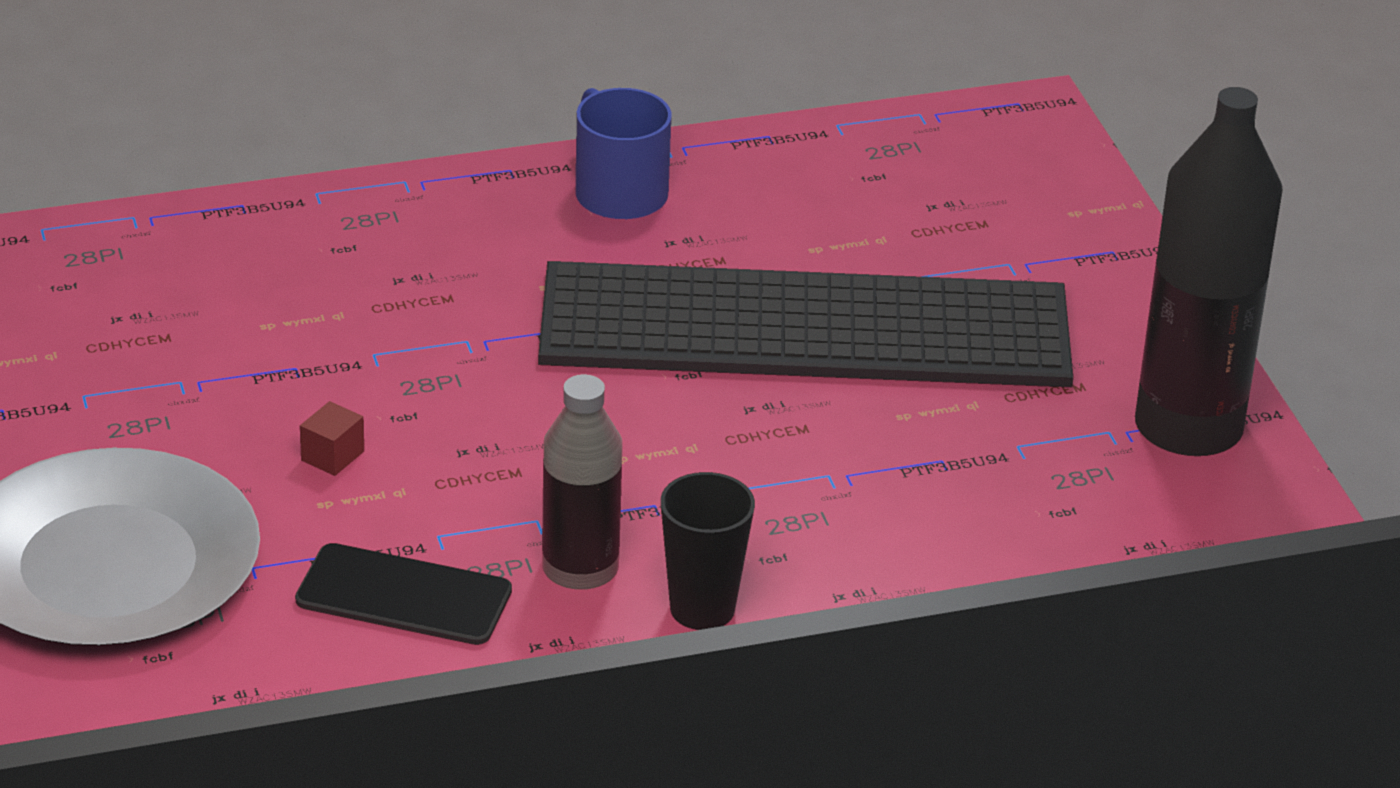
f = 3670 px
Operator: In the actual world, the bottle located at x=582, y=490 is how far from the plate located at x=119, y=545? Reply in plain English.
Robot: The straight-line distance between the bottle located at x=582, y=490 and the plate located at x=119, y=545 is 0.36 metres.
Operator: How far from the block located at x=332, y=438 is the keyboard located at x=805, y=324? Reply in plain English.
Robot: The Euclidean distance from the keyboard located at x=805, y=324 to the block located at x=332, y=438 measures 0.42 metres.
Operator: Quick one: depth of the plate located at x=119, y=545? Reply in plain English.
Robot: The distance between the camera and the plate located at x=119, y=545 comes out to 2.78 metres.
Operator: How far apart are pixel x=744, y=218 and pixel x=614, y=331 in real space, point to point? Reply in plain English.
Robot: The 3D distance between pixel x=744, y=218 and pixel x=614, y=331 comes to 0.22 metres.
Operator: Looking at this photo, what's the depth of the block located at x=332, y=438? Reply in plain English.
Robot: The block located at x=332, y=438 is at a depth of 2.84 metres.
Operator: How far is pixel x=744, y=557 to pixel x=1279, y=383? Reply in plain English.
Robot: Pixel x=1279, y=383 lies at a distance from pixel x=744, y=557 of about 1.95 metres.
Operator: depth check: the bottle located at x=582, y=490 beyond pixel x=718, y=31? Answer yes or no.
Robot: No
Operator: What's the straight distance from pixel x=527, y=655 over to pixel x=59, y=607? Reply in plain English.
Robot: In the real scene, pixel x=527, y=655 and pixel x=59, y=607 are separated by 0.35 metres, point to point.
